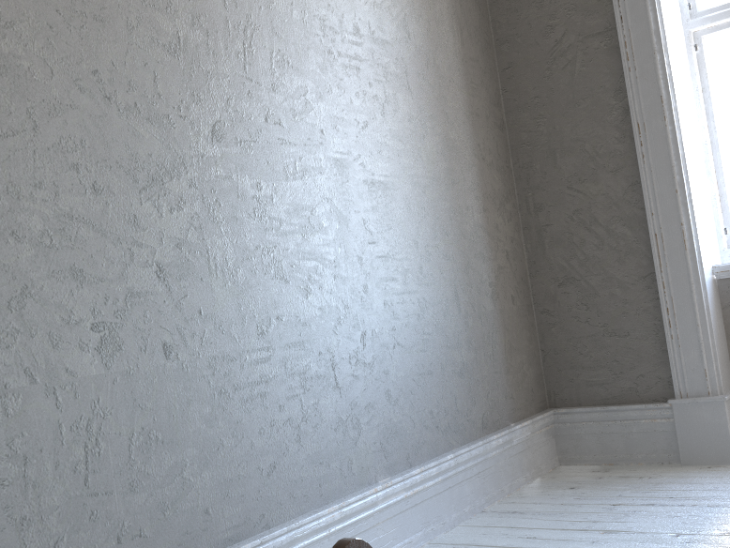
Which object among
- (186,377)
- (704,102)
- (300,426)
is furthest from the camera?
(704,102)

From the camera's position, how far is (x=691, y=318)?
384cm

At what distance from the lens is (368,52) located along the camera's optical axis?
3387 mm

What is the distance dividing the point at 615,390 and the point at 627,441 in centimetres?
25

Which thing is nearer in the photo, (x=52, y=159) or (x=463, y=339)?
(x=52, y=159)

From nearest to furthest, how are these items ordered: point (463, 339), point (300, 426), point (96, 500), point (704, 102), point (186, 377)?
point (96, 500), point (186, 377), point (300, 426), point (463, 339), point (704, 102)

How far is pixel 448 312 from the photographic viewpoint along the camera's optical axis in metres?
3.61

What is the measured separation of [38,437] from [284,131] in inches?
53.5

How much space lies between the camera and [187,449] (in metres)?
2.33

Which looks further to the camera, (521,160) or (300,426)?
(521,160)

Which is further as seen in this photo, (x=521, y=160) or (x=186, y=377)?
(x=521, y=160)

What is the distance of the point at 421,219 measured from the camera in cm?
354

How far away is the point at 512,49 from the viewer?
4.33 meters

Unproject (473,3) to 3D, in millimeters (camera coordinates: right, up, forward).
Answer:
(557, 1391, 4268)

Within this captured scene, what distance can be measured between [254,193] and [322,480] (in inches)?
38.5

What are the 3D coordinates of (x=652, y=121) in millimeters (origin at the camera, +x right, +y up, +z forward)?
(1355, 718, 3909)

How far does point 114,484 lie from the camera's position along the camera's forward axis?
212cm

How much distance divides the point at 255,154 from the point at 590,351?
7.22 ft

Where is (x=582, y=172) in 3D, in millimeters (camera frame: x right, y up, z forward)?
(1084, 508, 4142)

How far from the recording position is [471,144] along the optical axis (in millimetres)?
4021

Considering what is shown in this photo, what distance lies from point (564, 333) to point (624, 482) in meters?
0.84

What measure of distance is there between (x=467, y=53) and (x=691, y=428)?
2.09m

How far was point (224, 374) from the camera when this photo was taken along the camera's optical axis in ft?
8.15
